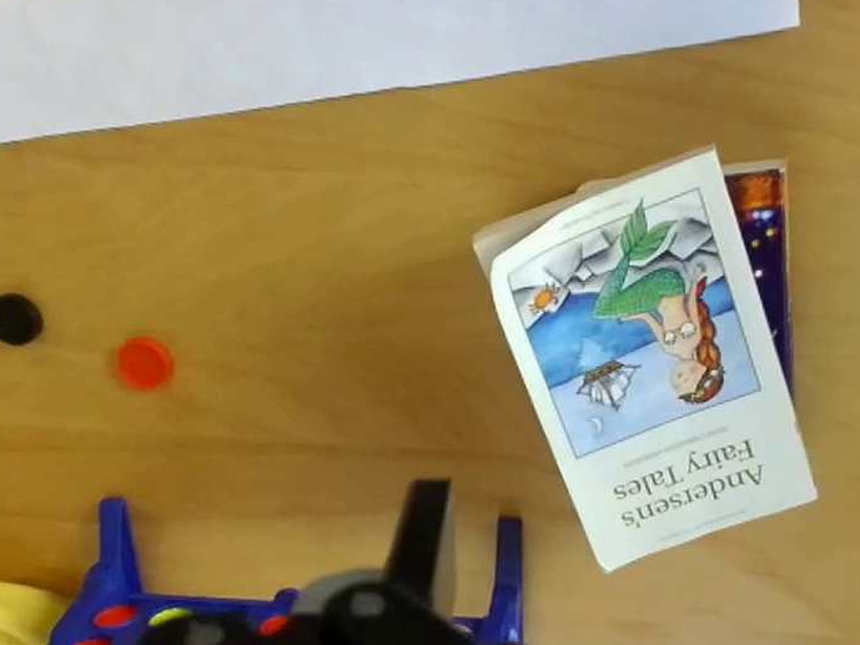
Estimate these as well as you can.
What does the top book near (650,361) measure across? Something like 12.6 centimetres.
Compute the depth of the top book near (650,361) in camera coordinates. The camera is 46.6 centimetres from the top book near (650,361).
